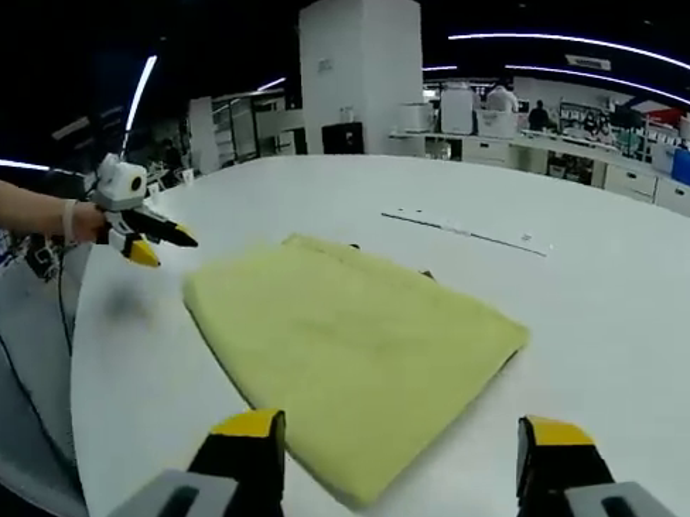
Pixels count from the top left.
How far off is point x=574, y=233 from whoever took this picture in millimetres? Leave out the unit. -> 387
What depth does the camera see point x=193, y=410 at in millimetres? Leave out the unit. -> 194
Give me the depth of point x=361, y=160. Measure in millimetres. Leave out the unit. -> 1167
For my depth test, please say which of point x=335, y=167 and point x=263, y=249 is the farther object. -> point x=335, y=167
Tell me the distance between point x=335, y=167 and point x=193, y=410. Measure in millimetres. Leave out the unit. -> 1002
